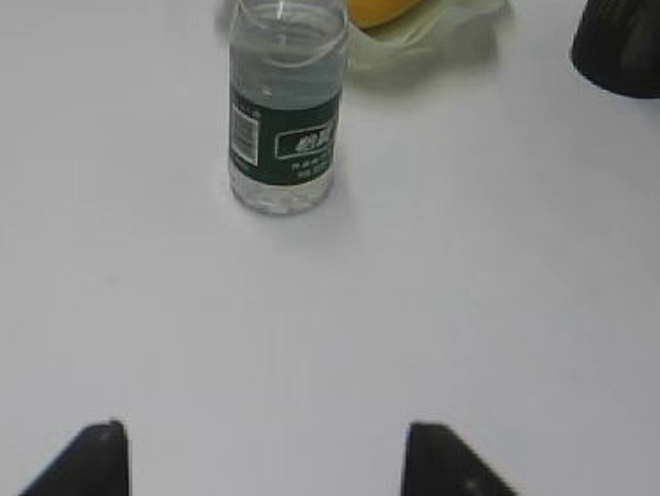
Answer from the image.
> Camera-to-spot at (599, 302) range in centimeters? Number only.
46.1
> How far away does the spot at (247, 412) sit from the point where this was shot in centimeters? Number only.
39.6
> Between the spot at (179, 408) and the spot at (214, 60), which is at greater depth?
spot at (214, 60)
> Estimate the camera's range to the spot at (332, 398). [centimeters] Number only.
40.6
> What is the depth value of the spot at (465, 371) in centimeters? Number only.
42.3
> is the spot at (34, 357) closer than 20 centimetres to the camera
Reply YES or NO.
NO
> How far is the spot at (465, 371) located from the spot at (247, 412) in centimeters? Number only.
10.6
